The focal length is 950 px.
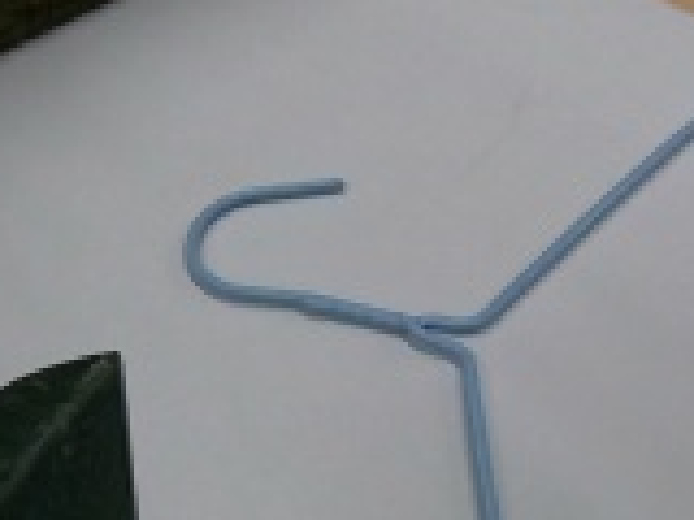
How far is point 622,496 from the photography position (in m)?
0.233

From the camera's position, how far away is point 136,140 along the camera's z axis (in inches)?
13.69

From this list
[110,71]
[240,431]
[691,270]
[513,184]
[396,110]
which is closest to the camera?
[240,431]

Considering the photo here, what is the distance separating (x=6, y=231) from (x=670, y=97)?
0.237m

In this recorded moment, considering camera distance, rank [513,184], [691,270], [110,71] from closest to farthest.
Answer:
[691,270]
[513,184]
[110,71]

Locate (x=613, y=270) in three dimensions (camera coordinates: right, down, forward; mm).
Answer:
(83, 3, 288)

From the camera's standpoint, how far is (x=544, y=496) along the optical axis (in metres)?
0.235

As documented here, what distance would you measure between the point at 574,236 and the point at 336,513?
12.0 centimetres

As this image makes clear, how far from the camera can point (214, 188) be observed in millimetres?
327

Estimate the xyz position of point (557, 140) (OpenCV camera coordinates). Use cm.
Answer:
(7.5, -4.2, 33.4)

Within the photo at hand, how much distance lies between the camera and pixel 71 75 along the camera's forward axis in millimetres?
378

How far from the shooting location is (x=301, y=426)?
25.6 cm

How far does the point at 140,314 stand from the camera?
0.947 feet

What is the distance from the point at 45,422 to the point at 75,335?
20.7cm

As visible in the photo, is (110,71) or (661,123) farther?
(110,71)

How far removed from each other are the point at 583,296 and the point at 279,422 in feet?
0.324

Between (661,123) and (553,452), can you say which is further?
(661,123)

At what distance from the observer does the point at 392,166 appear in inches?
12.96

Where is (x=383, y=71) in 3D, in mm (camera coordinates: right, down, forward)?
(15, -71, 369)

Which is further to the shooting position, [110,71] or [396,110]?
[110,71]

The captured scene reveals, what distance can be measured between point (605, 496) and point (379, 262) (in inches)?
4.07

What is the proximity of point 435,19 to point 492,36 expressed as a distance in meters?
0.026

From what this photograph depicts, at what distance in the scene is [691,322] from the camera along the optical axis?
27.1cm
